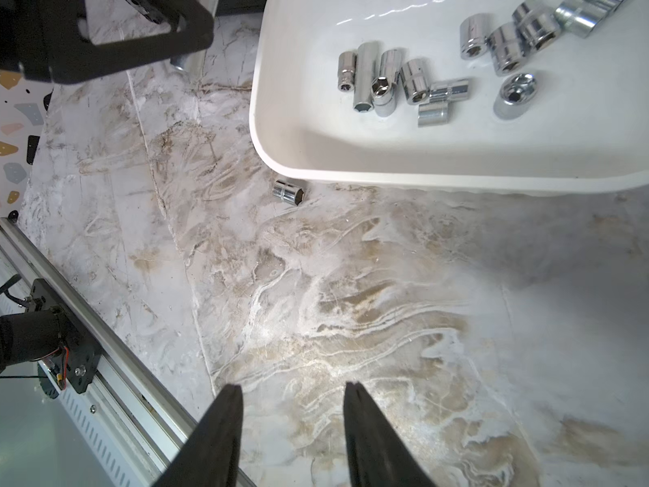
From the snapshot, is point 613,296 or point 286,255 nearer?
point 613,296

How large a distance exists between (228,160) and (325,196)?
0.12 m

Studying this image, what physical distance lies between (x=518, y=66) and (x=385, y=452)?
24.2cm

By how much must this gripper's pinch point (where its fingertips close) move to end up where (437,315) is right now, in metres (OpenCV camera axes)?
(0.093, 0.000, 0.119)

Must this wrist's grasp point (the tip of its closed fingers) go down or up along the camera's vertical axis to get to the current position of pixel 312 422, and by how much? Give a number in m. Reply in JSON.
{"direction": "down", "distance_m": 0.096}

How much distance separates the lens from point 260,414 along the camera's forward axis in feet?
0.84

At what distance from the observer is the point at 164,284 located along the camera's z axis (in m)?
0.31

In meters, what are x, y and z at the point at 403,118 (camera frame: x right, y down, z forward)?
(0.062, -0.094, 0.230)

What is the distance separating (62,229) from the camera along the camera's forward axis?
0.39 m

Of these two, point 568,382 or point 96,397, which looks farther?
point 96,397

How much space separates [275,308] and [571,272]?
217 millimetres

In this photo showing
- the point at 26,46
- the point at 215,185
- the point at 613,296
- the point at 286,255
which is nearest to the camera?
the point at 26,46

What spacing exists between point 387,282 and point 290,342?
102mm

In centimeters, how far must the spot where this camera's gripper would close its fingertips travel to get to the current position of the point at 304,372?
16.1

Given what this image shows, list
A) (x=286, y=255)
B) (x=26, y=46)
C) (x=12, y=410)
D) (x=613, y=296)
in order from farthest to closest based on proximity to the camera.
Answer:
(x=12, y=410) > (x=286, y=255) > (x=613, y=296) > (x=26, y=46)

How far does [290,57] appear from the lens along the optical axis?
0.768ft

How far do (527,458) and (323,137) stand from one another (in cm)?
26.2

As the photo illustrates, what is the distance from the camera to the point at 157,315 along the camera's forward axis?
12.20 inches

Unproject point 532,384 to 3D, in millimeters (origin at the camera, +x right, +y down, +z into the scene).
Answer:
(133, 85, 194)

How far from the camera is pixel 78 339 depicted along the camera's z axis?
1.133 feet

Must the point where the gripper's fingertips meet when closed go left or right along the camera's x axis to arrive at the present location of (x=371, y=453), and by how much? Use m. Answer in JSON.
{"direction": "right", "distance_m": 0.021}

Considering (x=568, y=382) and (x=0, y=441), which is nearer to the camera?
(x=568, y=382)

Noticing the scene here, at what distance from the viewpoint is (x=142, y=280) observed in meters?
0.32

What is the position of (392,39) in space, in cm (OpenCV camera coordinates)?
(5.5, -15.8, 23.5)

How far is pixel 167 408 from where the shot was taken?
296 millimetres

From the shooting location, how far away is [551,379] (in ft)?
0.63

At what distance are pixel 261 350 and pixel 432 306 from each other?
0.520ft
